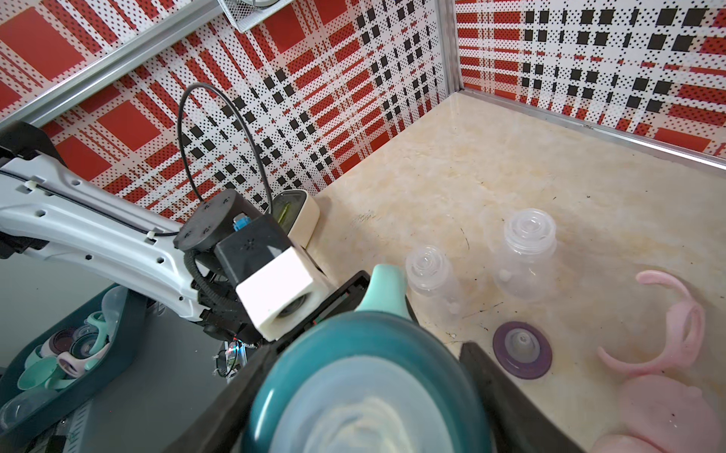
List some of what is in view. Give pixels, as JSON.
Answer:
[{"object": "dark teal nipple collar", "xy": [365, 376]}]

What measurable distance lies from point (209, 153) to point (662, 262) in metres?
0.84

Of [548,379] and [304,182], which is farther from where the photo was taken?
[304,182]

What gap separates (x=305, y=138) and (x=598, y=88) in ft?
2.17

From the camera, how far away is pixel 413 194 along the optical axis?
1.940 ft

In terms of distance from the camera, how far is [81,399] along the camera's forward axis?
0.55 meters

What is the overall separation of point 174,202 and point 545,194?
80.9cm

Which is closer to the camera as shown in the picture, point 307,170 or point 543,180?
point 543,180

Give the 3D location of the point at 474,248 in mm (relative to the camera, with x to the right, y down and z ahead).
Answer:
(197, 44, 461)

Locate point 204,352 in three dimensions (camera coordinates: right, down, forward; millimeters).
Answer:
(-340, 255, 536)

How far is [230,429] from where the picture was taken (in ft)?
0.22

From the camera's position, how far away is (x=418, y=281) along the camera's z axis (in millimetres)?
315

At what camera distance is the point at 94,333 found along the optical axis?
0.62m

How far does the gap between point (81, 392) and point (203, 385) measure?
0.29 meters

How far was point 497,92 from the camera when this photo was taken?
2.372 ft

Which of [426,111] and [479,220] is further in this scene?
[426,111]

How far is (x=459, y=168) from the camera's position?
0.59 m

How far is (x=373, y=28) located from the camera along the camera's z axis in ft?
2.07
